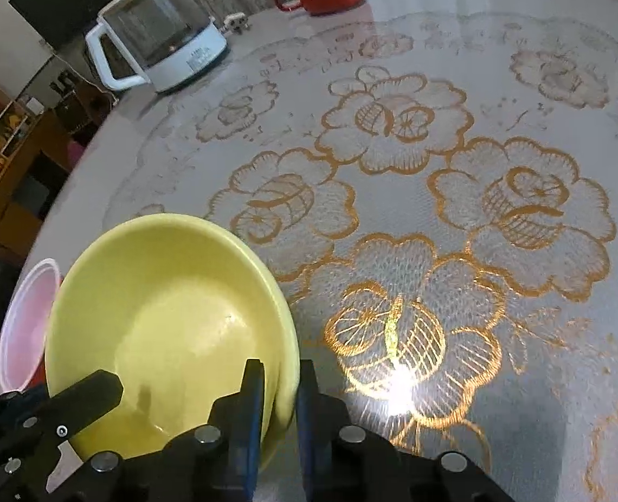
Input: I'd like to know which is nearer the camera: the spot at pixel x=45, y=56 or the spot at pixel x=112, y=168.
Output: the spot at pixel x=112, y=168
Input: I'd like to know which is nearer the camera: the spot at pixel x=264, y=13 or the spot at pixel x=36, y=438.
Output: the spot at pixel x=36, y=438
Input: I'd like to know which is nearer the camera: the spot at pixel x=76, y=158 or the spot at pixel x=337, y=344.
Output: the spot at pixel x=337, y=344
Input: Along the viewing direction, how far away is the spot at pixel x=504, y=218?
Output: That's 15.3 centimeters.
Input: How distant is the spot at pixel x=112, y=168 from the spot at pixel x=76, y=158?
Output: The distance is about 240.6 centimeters.
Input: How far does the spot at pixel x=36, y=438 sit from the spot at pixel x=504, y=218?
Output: I get 22.9 centimeters.
